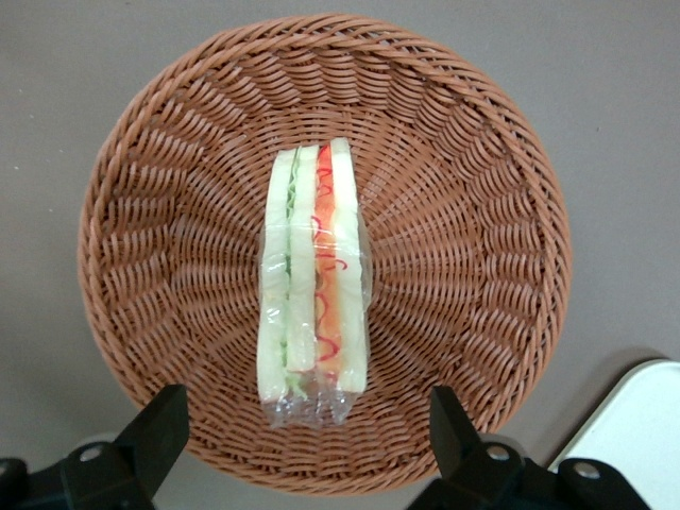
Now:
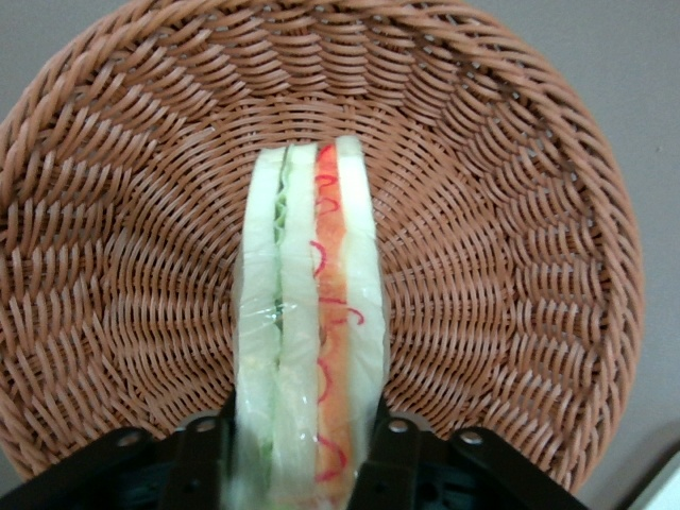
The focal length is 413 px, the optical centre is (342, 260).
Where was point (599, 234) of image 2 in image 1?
[534, 200]
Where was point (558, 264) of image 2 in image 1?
[511, 224]
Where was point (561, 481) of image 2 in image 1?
[516, 387]
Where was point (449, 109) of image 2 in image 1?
[422, 111]
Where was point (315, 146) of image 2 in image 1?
[317, 146]
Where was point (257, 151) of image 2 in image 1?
[277, 151]
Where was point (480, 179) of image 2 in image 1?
[451, 162]
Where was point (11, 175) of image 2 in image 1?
[110, 180]
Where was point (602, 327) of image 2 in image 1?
[542, 270]
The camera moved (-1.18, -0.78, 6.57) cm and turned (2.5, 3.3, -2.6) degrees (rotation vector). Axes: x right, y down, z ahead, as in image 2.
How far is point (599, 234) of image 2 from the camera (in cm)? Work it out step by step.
Same point in image 1: (534, 200)
Lens distortion: small
Corrected for the turn = (534, 200) rotated by (-2.5, -3.3, 2.6) degrees = (507, 228)
Disparity in x = 507 - 599 = -92 px
Pixels from centre = 507 - 342 = 165 px
Depth = (focal length * move right - pixels from centre * move ahead) / disparity = (413 * (-1.18) - 165 * 6.57) / (-92) = (-487.34 - 1084.05) / (-92) = -1571.39 / (-92) = 17.1 cm
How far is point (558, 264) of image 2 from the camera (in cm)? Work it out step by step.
Same point in image 1: (511, 224)
Lens distortion: small
Corrected for the turn = (511, 224) rotated by (-2.5, -3.3, 2.6) degrees = (484, 250)
Disparity in x = 484 - 558 = -74 px
Pixels from centre = 484 - 342 = 142 px
Depth = (focal length * move right - pixels from centre * move ahead) / disparity = (413 * (-1.18) - 142 * 6.57) / (-74) = (-487.34 - 932.94) / (-74) = -1420.28 / (-74) = 19.2 cm
